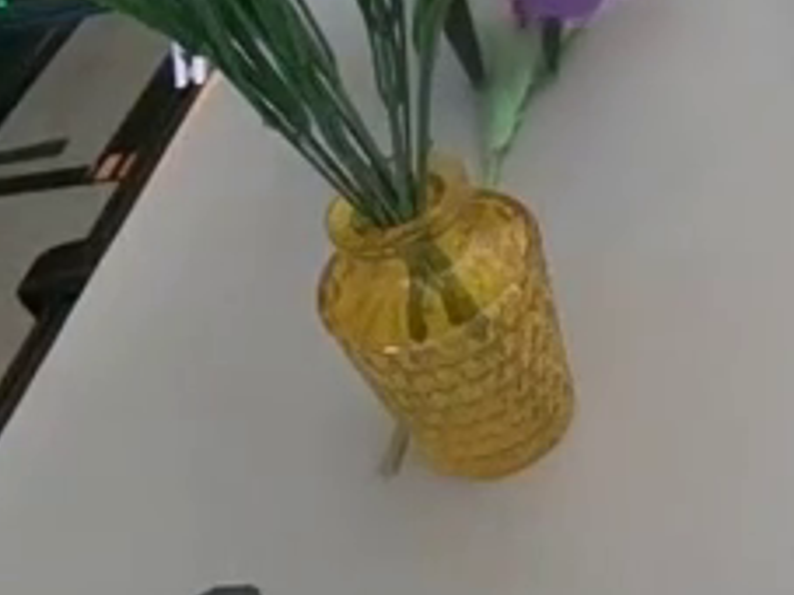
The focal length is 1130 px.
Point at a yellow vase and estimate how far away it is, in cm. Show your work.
Position in the image: (435, 295)
Edges: (354, 367), (547, 284)
Span in pixels = √((547 − 354)² + (367 − 284)²) = 210 px
Actual span ≈ 6.5 cm
Distance from the camera = focal length × actual span ÷ span in pixels = 1130 × 6.5 ÷ 210 = 35.0 cm
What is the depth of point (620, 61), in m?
0.523
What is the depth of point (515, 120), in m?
0.511
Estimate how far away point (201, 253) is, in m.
0.526
